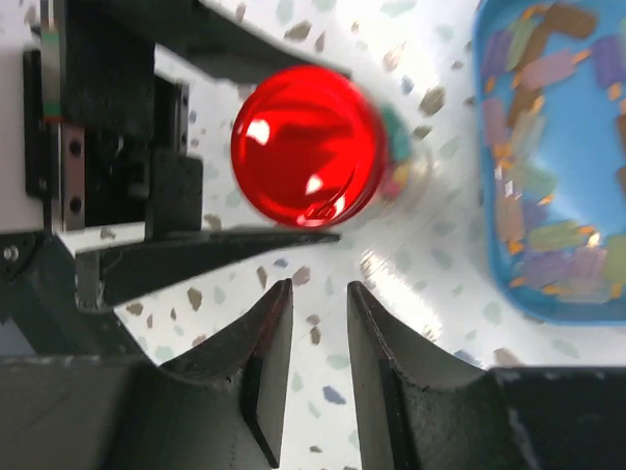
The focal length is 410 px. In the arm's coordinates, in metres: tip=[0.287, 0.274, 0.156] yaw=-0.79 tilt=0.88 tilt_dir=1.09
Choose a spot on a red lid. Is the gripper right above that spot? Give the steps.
Red lid: pixel (308, 138)
Where the gripper would land: (392, 256)
Gap right in the picture ≈ -0.008 m
Gap up in the picture ≈ 0.057 m
Picture right, in the arm's axes = (cos(yaw), sin(yaw)) = (cos(-0.79), sin(-0.79)) = (0.704, -0.710)
Picture up, in the arm's axes = (-sin(yaw), cos(yaw)) = (0.710, 0.704)
Move = gap right * picture right + gap up * picture up = -0.008 * (0.704, -0.710) + 0.057 * (0.710, 0.704) = (0.035, 0.046) m
New position = tip + move = (0.287, 0.274) + (0.035, 0.046) = (0.322, 0.320) m
Distance to move = sqrt(0.035^2 + 0.046^2) = 0.058 m
Lined up (within 0.02 m)? 0.058 >= 0.02, so no
